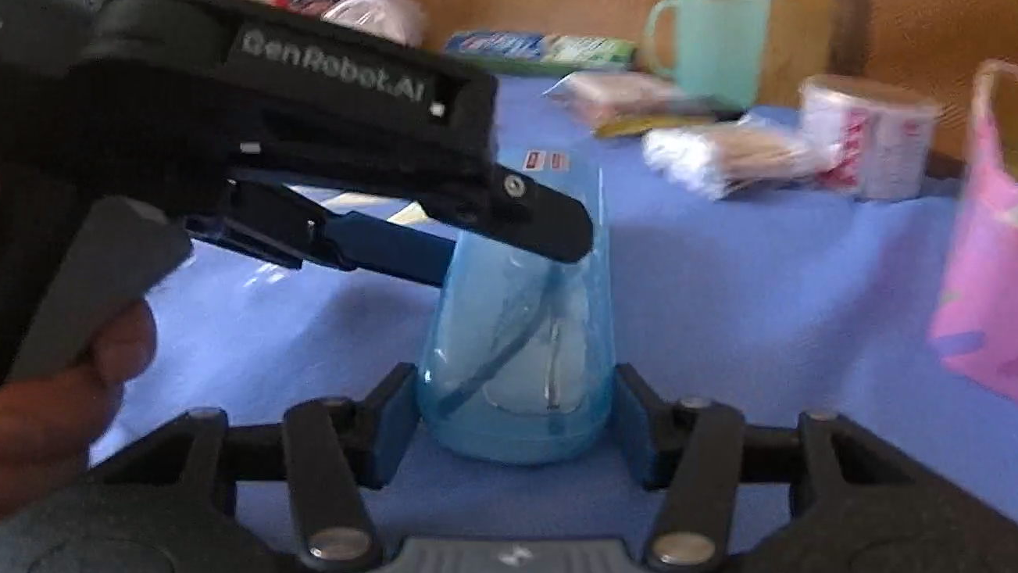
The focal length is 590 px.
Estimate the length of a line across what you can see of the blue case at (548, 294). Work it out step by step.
Physical span ≈ 4.3 cm
Endpoints: (444, 283), (612, 301)
Span in the image = sqrt((612 - 444)^2 + (301 - 283)^2) = 169 px
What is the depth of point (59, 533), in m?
0.046
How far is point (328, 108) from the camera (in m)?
0.097
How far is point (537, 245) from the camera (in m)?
0.141
